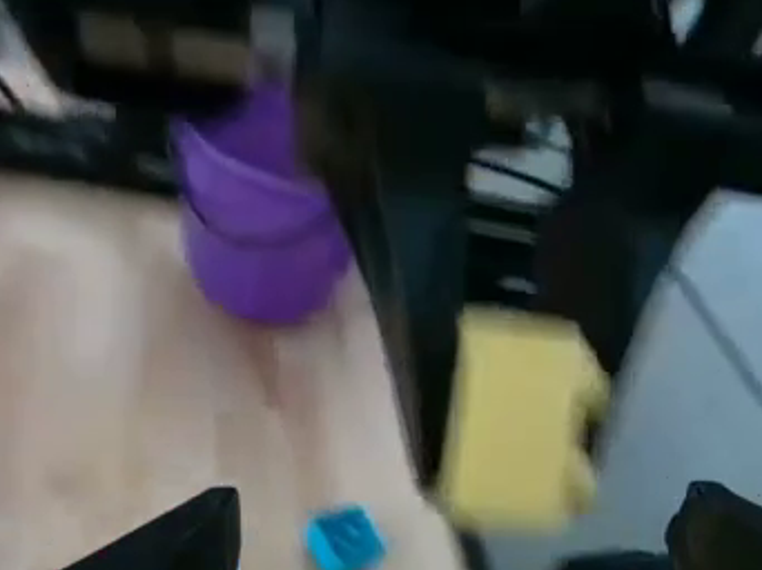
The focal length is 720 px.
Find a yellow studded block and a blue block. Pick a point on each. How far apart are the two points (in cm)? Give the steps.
Yellow studded block: pixel (529, 381), depth ~ 12.7 cm
Blue block: pixel (346, 546), depth ~ 38.8 cm
Difference in the image plane ~ 9.9 cm
Depth difference = 38.8 - 12.7 = 26.1 cm
Total distance = sqrt(difference in the image plane**2 + depth difference**2) = sqrt(9.9**2 + 26.1**2) = 27.9 cm
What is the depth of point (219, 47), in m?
0.134
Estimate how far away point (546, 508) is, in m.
0.127
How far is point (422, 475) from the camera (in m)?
0.133
